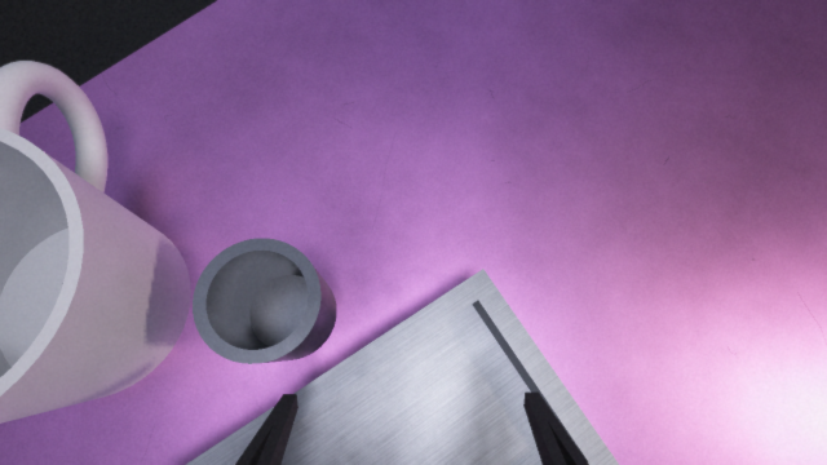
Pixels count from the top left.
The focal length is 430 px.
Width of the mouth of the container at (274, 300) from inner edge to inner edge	3.0 centimetres
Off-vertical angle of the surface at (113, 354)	3 degrees
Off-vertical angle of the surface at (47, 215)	3 degrees
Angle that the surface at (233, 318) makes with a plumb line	0 degrees
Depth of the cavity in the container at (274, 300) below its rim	4.3 centimetres
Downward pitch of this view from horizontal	74 degrees
